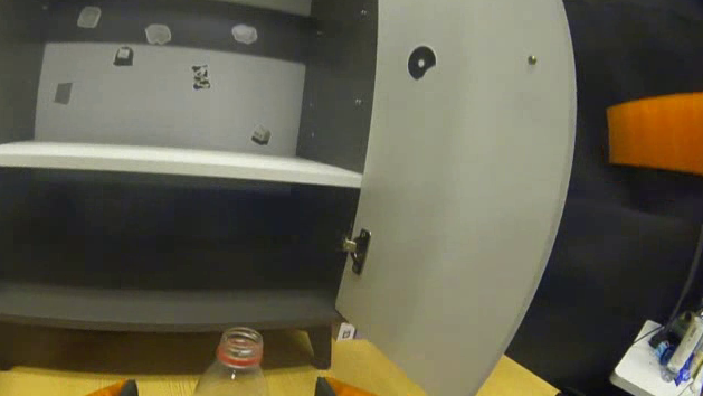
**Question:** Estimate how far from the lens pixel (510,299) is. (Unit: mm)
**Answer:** 259 millimeters

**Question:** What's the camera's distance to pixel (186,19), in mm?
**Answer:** 535 millimeters

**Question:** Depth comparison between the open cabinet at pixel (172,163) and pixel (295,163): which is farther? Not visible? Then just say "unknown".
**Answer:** pixel (295,163)

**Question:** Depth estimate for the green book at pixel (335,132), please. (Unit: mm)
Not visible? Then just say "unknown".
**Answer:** unknown

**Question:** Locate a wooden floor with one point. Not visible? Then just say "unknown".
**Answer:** (49,387)

